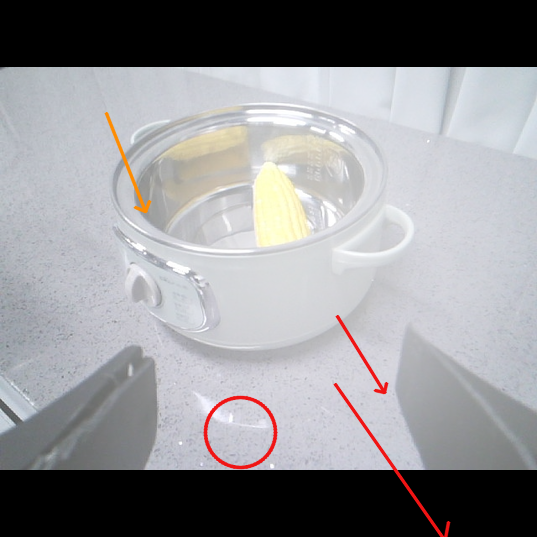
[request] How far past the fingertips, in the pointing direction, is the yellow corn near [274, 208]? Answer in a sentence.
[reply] Along where the gripper points, the separation between its tips and the yellow corn near [274, 208] is 0.276 m.
